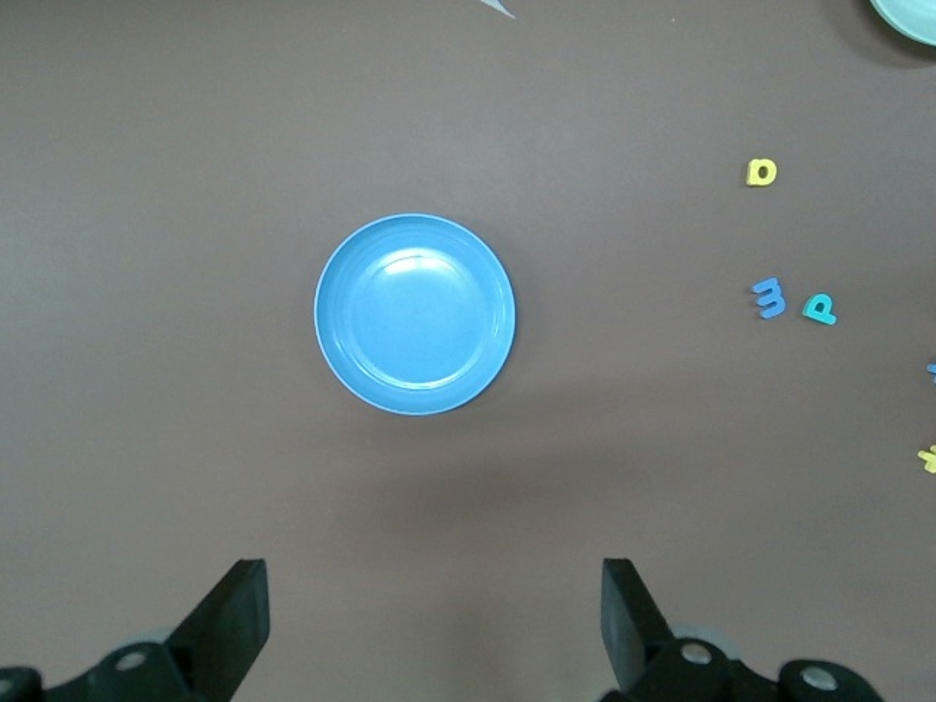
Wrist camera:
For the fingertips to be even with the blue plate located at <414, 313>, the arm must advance 16 inches.
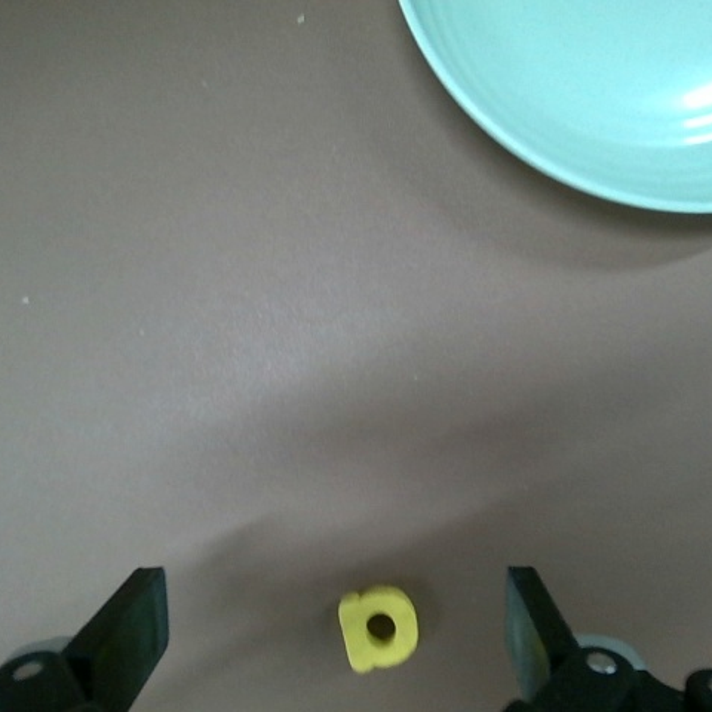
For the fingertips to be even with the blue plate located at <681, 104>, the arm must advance 2 inches.
